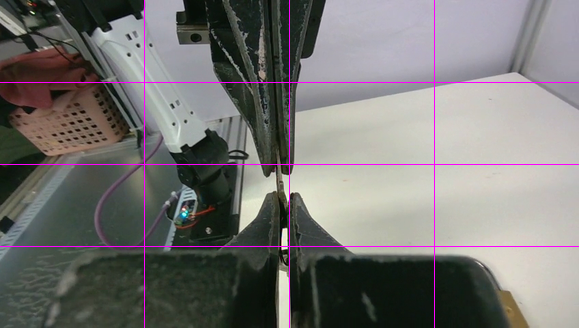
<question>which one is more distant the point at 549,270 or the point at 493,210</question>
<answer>Between the point at 549,270 and the point at 493,210, the more distant from the lens is the point at 493,210.</answer>
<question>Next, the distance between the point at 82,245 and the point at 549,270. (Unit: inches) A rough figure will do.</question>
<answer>Between the point at 82,245 and the point at 549,270, the distance is 29 inches.</answer>
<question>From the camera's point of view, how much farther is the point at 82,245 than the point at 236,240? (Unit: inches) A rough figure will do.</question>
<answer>In this image, the point at 82,245 is behind the point at 236,240 by roughly 18 inches.</answer>
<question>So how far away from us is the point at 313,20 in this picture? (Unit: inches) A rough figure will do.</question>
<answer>The depth at the point at 313,20 is 6 inches.</answer>
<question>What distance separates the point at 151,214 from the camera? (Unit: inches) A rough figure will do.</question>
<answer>Measured from the camera, the point at 151,214 is 23 inches away.</answer>
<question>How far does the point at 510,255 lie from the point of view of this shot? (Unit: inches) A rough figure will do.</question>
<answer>Along the camera's viewing axis, the point at 510,255 is 16 inches out.</answer>
